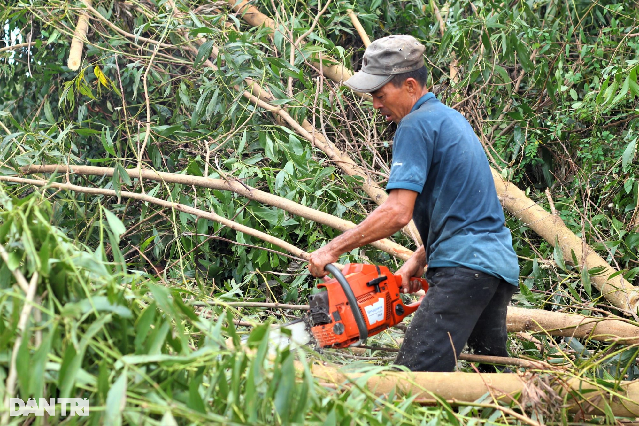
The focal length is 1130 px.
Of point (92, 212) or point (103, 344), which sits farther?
point (92, 212)

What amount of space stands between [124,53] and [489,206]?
4.14 metres

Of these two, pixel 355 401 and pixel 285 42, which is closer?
pixel 355 401

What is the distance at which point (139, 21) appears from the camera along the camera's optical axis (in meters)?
8.99

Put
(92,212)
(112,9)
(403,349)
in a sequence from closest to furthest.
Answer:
(403,349)
(92,212)
(112,9)

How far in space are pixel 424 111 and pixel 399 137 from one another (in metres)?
0.16

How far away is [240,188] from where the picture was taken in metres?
6.78

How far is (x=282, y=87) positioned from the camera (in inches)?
316

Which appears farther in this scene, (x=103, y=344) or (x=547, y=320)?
(x=547, y=320)

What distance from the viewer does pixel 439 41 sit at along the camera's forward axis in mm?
9352

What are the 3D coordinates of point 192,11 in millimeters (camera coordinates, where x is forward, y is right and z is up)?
(8180, -915, 1453)

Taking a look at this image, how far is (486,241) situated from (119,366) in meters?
2.17

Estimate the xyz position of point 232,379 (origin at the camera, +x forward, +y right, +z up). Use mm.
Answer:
(2977, -229, -438)

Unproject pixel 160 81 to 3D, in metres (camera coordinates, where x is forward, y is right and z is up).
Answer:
(9.06, -1.27, 1.06)

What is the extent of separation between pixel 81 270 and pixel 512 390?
1755 millimetres

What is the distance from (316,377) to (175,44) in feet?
16.7

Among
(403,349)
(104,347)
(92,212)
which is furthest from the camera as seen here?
(92,212)

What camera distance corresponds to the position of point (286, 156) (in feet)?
24.4

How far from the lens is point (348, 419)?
3.05 metres

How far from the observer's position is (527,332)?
583cm

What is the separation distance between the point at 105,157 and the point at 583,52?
385 centimetres

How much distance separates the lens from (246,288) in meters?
7.65

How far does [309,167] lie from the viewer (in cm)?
731
